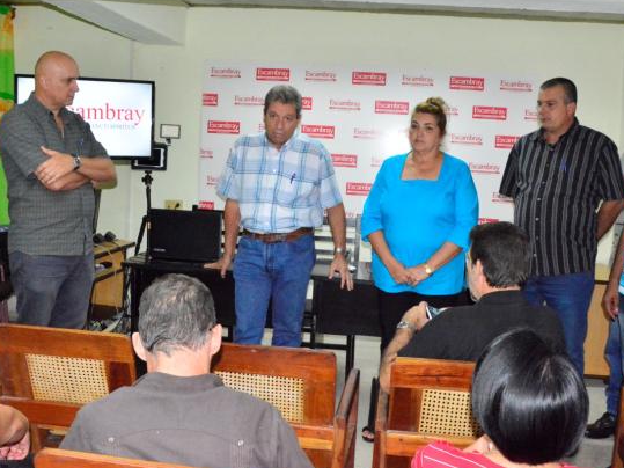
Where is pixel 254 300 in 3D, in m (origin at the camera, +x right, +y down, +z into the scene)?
(-0.28, 0.32, 3.17)

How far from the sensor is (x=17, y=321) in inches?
102

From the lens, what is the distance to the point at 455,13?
5656 millimetres

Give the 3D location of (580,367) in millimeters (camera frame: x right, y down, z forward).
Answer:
(1282, 638, 3096)

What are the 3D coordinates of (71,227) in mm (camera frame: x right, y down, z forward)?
(-1054, -28, 2870)

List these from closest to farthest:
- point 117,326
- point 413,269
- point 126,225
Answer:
point 413,269 → point 117,326 → point 126,225

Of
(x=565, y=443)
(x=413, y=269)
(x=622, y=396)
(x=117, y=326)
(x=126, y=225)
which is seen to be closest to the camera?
(x=565, y=443)

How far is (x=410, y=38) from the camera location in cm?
576

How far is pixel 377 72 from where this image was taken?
5.80m

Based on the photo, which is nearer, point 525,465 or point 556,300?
point 525,465

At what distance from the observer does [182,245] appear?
3.97 metres

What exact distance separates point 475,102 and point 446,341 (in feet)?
14.1

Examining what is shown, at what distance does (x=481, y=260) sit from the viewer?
1922 millimetres

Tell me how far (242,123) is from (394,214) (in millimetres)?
3277

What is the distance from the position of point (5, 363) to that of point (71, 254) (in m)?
1.00

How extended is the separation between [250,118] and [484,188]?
7.28 ft

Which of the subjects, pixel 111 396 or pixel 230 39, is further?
pixel 230 39

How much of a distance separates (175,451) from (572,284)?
2411mm

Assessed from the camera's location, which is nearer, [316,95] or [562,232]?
[562,232]

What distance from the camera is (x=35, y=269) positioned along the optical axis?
9.22ft

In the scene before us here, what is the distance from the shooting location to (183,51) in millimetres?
6008

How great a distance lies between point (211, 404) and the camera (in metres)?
1.22

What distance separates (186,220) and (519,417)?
3024 millimetres
